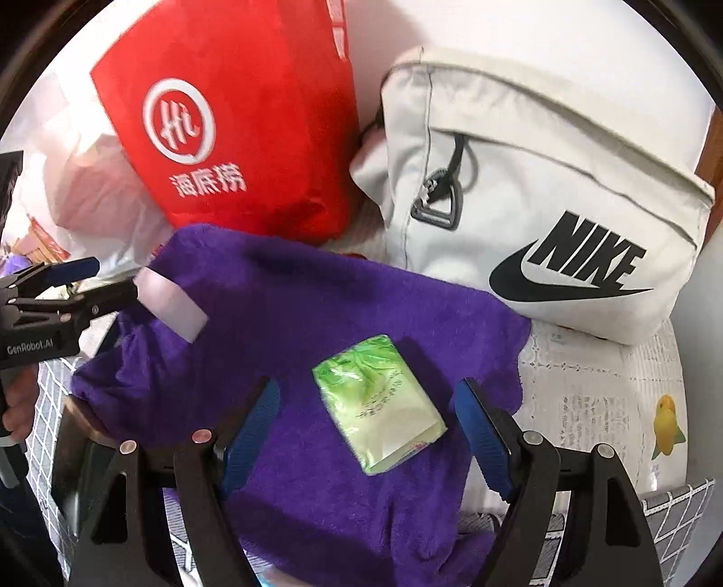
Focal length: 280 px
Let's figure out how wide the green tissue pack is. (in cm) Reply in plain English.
Close to 6 cm.
